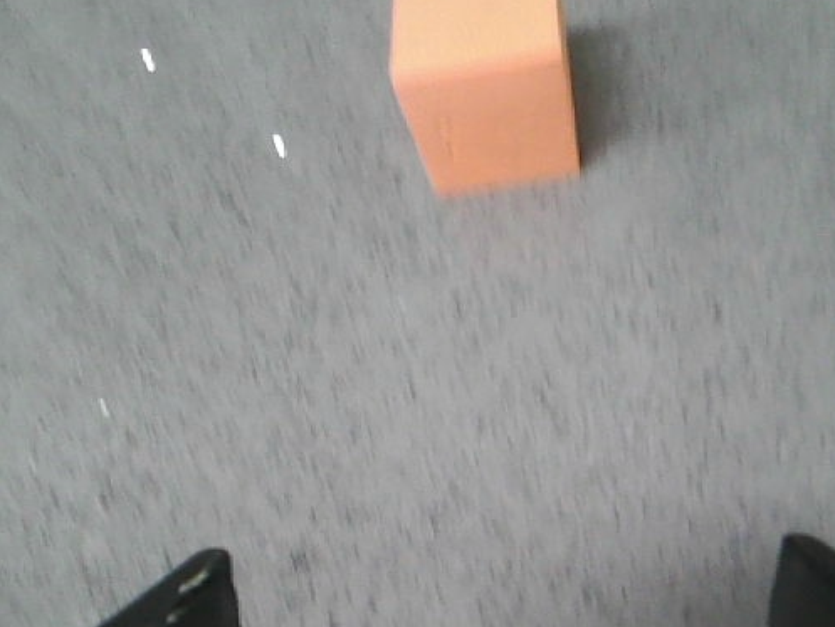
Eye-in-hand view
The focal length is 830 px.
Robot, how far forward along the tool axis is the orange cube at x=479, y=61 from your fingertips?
8.1 inches.
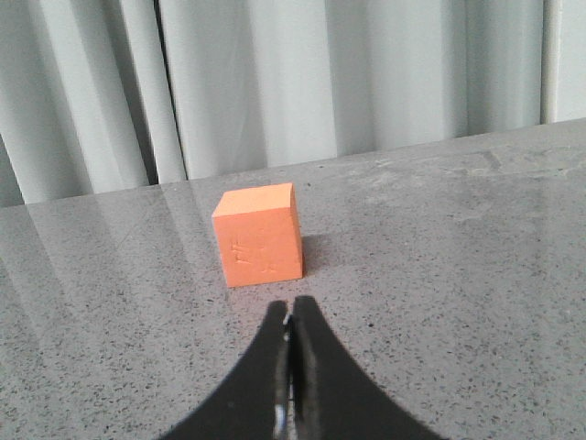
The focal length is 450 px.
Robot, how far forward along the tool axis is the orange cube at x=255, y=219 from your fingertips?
8.3 inches.
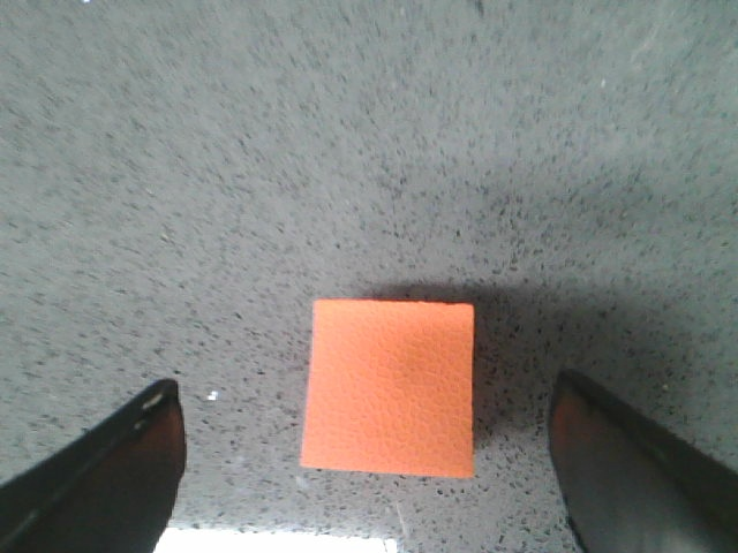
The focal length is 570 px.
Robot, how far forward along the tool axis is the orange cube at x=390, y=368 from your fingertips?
3.1 inches.
